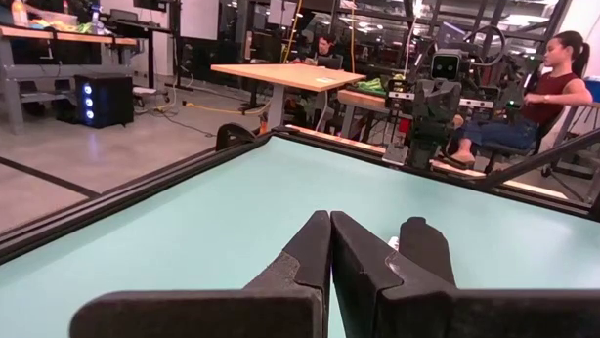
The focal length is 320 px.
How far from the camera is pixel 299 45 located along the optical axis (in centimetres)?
331.0

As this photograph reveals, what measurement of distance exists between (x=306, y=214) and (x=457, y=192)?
0.404 meters

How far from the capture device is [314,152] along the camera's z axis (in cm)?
84.5

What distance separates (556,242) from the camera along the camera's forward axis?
575 millimetres

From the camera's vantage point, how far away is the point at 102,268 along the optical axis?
0.340 meters

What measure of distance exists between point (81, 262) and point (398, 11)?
377.2 centimetres

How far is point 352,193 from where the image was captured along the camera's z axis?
64.2 centimetres

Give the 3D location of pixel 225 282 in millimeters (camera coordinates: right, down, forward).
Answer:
(-83, 127, 351)

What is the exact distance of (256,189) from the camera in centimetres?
59.7

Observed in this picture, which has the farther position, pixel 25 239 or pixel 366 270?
pixel 25 239

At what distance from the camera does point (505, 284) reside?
0.435 m

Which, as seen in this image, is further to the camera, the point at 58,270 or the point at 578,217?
the point at 578,217

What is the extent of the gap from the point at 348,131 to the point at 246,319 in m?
2.068

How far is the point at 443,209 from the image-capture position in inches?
24.95

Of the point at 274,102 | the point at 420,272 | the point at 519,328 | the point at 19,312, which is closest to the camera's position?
the point at 519,328

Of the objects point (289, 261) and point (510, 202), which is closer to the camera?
point (289, 261)

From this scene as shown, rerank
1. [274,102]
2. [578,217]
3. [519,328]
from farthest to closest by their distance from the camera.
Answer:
[274,102]
[578,217]
[519,328]

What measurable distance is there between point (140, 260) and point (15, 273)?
0.371 ft

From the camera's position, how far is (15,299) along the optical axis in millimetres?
285

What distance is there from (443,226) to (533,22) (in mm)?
3632

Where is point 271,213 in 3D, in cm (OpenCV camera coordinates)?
(-4.8, 7.3, 52.2)

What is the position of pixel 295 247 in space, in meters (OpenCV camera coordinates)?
(-0.001, 0.019, 0.077)

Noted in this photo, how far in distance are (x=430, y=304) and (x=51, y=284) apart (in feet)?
1.271
